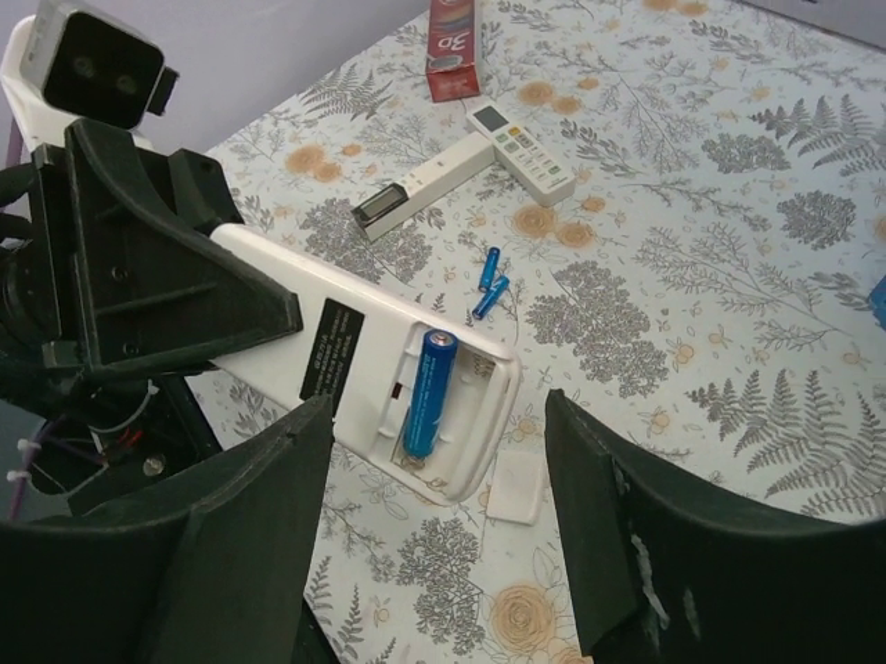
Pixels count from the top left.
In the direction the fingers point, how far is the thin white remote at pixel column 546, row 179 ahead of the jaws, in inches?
14 in
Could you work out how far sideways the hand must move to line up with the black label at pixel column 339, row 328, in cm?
3 cm to the left
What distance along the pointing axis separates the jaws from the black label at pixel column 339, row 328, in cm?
3 cm
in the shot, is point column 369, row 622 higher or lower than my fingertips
Lower
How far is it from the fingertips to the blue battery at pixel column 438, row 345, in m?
0.02 m
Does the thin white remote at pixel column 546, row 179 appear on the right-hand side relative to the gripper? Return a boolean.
True
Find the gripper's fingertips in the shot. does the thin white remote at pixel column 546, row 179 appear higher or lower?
Higher
